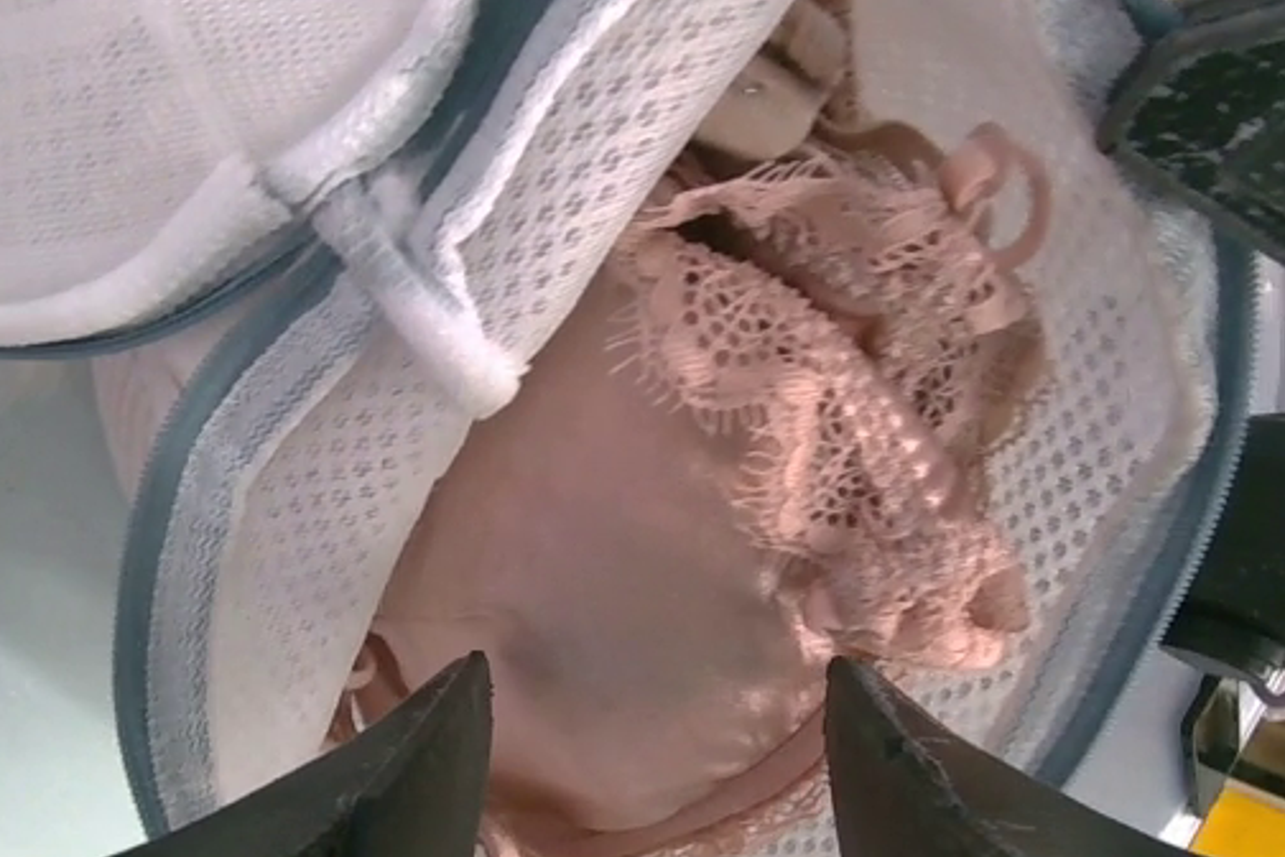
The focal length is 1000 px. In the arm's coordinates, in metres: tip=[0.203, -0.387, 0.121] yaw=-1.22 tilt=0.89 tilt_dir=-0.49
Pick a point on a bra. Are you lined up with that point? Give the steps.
Bra: at (610, 587)
Going straight down, the gripper lands at: (532, 627)
Offset right in the picture ≈ 0.010 m
Offset up in the picture ≈ 0.007 m
Picture right, in the arm's axes = (cos(yaw), sin(yaw)) = (cos(-1.22), sin(-1.22)) = (0.344, -0.939)
Picture up, in the arm's axes = (-sin(yaw), cos(yaw)) = (0.939, 0.344)
Move = offset right × picture right + offset up × picture up = 0.010 × (0.344, -0.939) + 0.007 × (0.939, 0.344) = (0.010, -0.007) m
Target = tip + move = (0.203, -0.387) + (0.010, -0.007) = (0.213, -0.394) m
Distance to move = √(0.010² + (-0.007)²) = 0.012 m
Lined up (within 0.02 m)? 0.012 < 0.02, so yes
